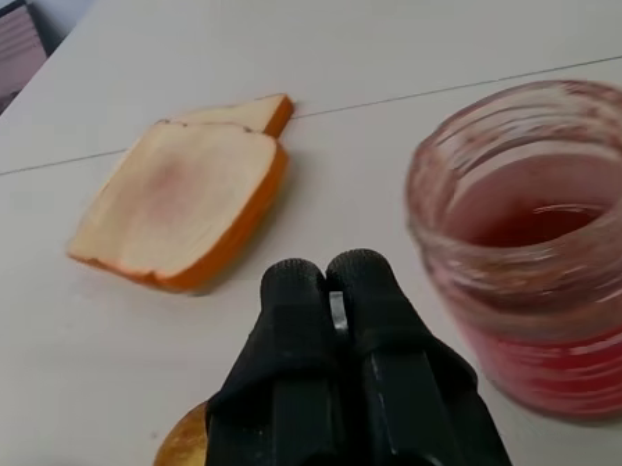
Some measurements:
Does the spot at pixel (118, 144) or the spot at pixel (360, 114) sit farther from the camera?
spot at pixel (118, 144)
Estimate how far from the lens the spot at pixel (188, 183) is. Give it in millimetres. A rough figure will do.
306
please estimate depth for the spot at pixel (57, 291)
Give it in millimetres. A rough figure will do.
349
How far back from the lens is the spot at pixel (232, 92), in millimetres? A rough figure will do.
405
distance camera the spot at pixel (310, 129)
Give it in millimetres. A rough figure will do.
324
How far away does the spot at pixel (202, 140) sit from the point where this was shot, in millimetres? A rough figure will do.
326
